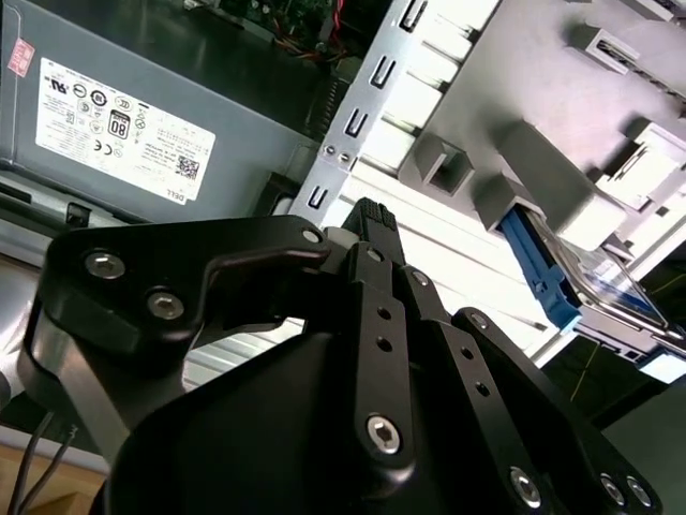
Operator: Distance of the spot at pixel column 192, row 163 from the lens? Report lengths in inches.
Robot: Depth: 7.9 in.
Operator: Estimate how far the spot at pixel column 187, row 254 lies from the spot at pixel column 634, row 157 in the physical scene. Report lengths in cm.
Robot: Just about 37.0 cm.
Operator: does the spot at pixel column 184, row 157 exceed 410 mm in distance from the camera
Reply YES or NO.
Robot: NO
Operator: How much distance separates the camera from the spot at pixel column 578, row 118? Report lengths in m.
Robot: About 0.331 m.
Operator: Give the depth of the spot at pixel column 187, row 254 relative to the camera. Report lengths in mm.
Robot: I'd estimate 86 mm.
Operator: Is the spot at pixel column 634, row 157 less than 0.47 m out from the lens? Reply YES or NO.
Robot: YES
